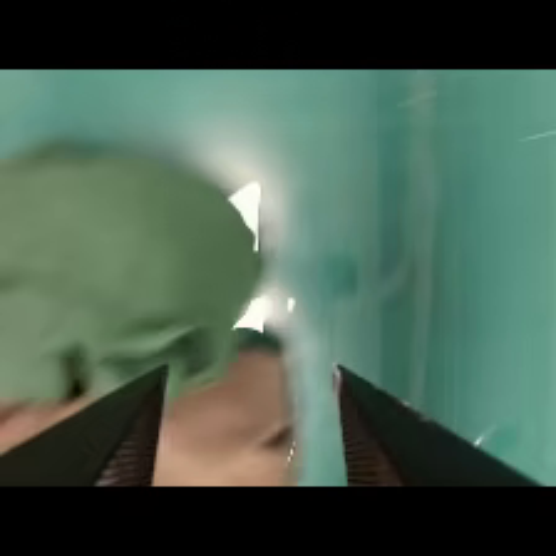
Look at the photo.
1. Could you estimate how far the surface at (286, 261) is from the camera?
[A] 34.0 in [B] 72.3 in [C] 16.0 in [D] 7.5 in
[C]
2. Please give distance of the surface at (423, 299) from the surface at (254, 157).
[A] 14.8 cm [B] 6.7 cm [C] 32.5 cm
[A]
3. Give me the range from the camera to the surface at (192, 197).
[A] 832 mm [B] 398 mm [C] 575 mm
[B]
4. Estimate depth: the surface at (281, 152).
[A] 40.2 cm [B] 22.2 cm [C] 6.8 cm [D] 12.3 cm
[A]
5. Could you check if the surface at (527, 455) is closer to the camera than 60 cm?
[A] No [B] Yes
[B]
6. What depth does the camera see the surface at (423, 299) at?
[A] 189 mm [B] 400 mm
[B]
